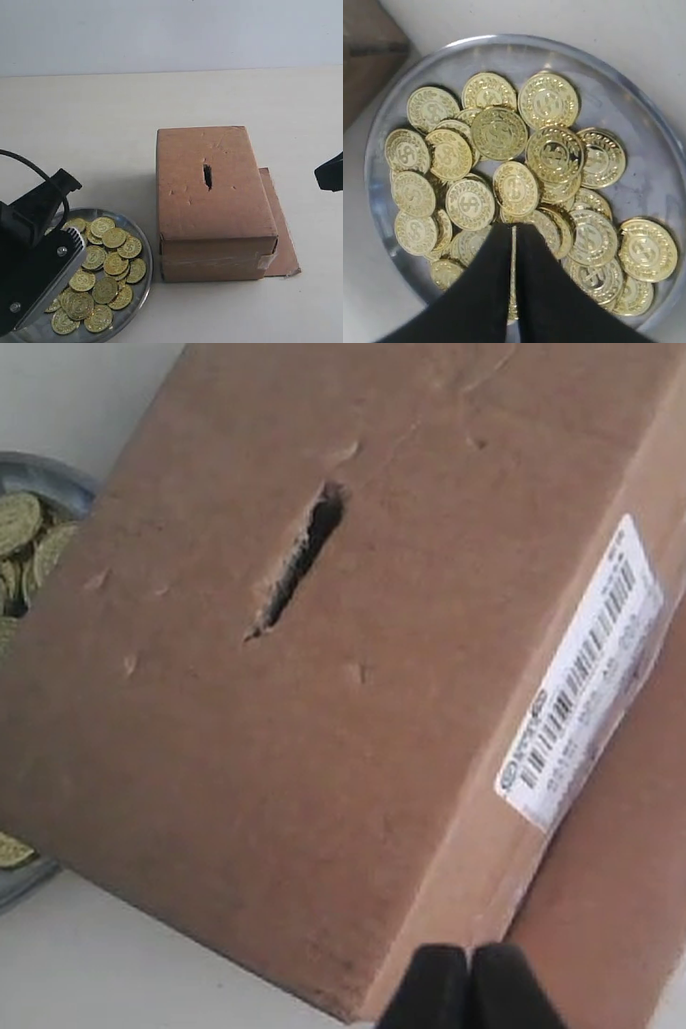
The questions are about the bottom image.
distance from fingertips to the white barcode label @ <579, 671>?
13.7 centimetres.

